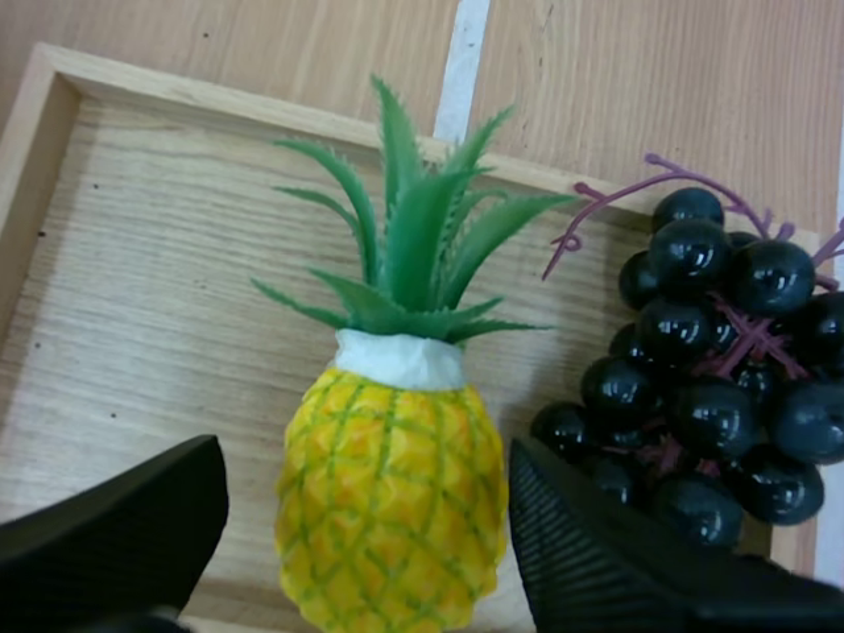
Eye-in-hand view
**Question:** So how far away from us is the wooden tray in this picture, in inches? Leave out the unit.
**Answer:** 7

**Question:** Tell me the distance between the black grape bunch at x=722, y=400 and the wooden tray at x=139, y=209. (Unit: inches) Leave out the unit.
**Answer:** 7

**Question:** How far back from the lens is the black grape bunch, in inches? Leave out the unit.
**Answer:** 5

